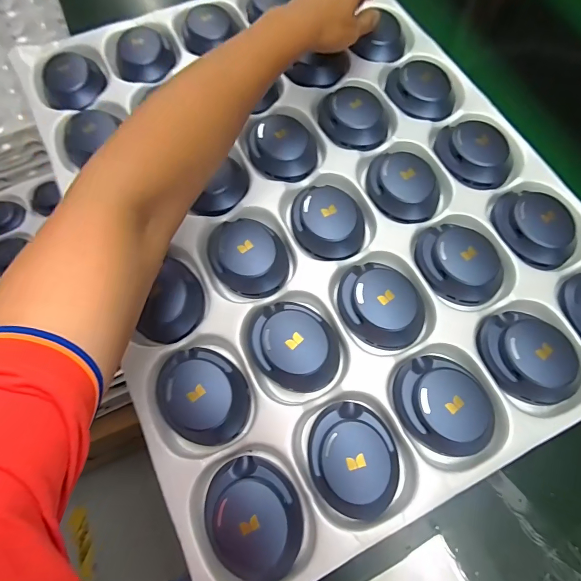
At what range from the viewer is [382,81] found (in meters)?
0.483

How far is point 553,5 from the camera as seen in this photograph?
74.4cm

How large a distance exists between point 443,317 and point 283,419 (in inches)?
7.04

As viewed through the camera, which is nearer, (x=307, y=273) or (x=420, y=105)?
(x=307, y=273)

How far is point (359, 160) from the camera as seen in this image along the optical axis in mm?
430

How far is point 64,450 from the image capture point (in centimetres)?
19.4

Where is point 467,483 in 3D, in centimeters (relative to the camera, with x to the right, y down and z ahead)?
(14.8, 16.1, 27.9)

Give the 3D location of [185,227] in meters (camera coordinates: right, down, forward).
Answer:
(-0.110, -0.065, 0.409)

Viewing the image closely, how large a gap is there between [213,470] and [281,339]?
5.00 inches

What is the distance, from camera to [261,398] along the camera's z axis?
32.5cm

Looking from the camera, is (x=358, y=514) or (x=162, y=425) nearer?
(x=358, y=514)

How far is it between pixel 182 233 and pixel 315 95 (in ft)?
0.793

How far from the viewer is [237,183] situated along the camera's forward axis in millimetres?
426

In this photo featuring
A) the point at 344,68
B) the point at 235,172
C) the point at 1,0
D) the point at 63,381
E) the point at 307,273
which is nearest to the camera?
the point at 63,381

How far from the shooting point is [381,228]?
1.274ft

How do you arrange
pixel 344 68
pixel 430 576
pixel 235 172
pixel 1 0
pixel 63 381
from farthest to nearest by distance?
pixel 1 0 > pixel 344 68 > pixel 235 172 > pixel 430 576 > pixel 63 381

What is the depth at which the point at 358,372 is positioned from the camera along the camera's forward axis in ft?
1.069

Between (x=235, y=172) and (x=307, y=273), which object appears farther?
(x=235, y=172)

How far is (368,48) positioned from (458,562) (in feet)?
1.914

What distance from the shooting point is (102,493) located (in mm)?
998

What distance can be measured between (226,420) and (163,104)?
0.254 metres

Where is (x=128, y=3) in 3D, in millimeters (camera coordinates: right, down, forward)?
(-281, -498, 723)

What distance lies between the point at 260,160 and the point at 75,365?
1.034 feet
